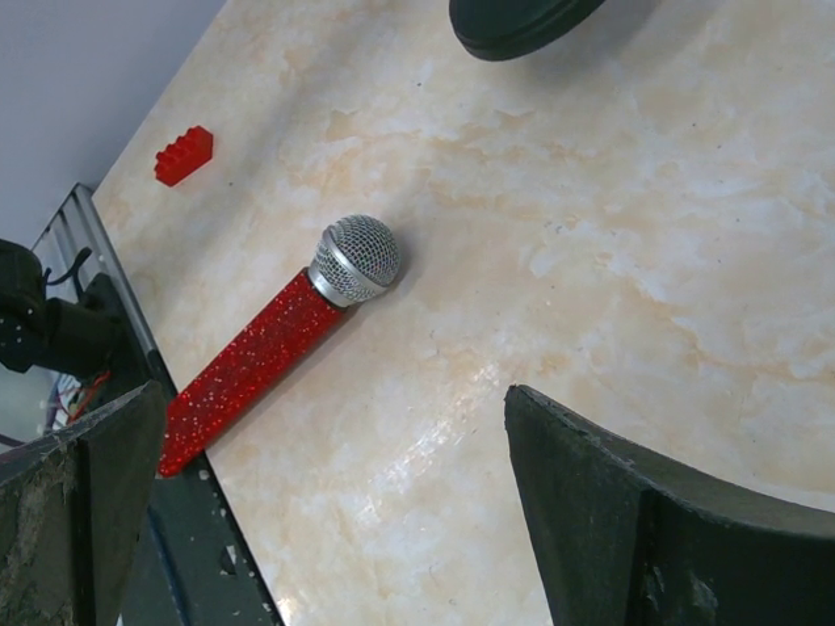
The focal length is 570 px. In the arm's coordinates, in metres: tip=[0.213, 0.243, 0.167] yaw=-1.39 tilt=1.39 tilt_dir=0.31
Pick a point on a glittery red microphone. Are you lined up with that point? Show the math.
Glittery red microphone: pixel (351, 272)
Going straight down, the gripper lands at: (539, 489)
Offset right in the picture ~ -0.074 m
Offset up in the picture ~ 0.122 m
Picture right, in the arm's axes = (cos(yaw), sin(yaw)) = (cos(-1.39), sin(-1.39)) = (0.180, -0.984)
Picture up, in the arm's axes = (-sin(yaw), cos(yaw)) = (0.984, 0.180)
Move = offset right * picture right + offset up * picture up = -0.074 * (0.180, -0.984) + 0.122 * (0.984, 0.180) = (0.107, 0.095) m
New position = tip + move = (0.213, 0.243) + (0.107, 0.095) = (0.320, 0.338) m
Length of the move = sqrt(0.107**2 + 0.095**2) = 0.143 m
Lined up (within 0.02 m)? 0.143 >= 0.02, so no
